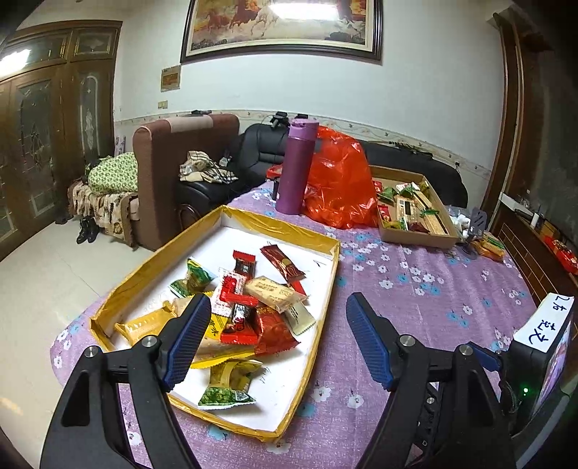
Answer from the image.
Could you estimate how far pixel 202,125 is from the camera?
(A) 1.4 m
(B) 0.6 m
(C) 0.9 m

A

How far does the camera sit from pixel 432,170?
(A) 0.3 m
(B) 1.3 m
(C) 2.7 m
(D) 0.6 m

B

From this vantage point, how far off is pixel 438,98?
(A) 2.2 m
(B) 1.2 m
(C) 0.6 m
(D) 4.0 m

B

